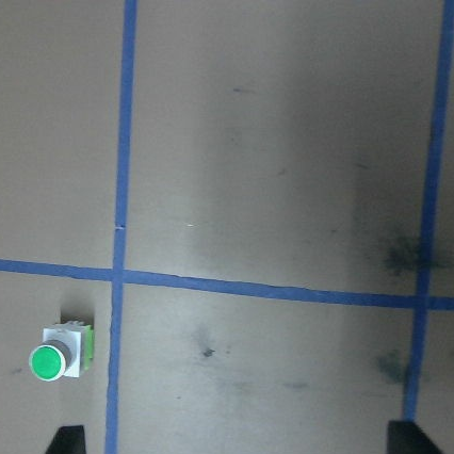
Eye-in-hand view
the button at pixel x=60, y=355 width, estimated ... 2.7 cm.
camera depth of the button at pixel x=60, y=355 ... 35.6 cm.
